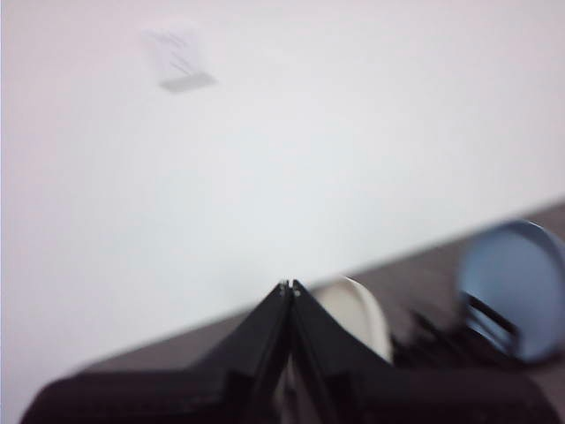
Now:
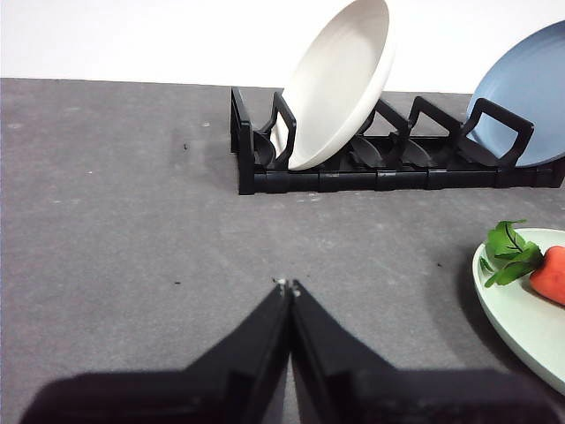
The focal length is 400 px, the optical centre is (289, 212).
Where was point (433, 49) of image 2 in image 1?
[415, 218]
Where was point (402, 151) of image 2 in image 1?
hidden
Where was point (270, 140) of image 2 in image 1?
hidden
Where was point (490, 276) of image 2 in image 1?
out of view
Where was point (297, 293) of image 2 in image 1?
on the gripper
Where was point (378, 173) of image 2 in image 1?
hidden
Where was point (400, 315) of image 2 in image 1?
out of view
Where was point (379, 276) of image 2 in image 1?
out of view
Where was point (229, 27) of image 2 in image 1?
[249, 265]
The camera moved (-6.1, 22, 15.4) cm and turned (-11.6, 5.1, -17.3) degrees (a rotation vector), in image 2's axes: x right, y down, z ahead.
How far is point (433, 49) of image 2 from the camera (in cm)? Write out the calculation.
Match in image 1: (415, 218)
Lens distortion: small
With the camera's turn undone = (415, 218) rotated by (11.6, -5.1, 17.3) degrees = (383, 170)
Disparity in y = 170 - 49 = 121 px
Pixels from centre = 170 - 212 = -42 px
Depth = (focal length * move down - pixels from centre * move ahead) / disparity = (400 * 22 - (-42) * 15.4) / 121 = (8800 - (-646.8)) / 121 = 9446.8 / 121 = 78.1 cm
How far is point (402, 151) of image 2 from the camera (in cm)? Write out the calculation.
Match in image 1: hidden, so can't triangulate
Depth by eye ≈ 45.1 cm
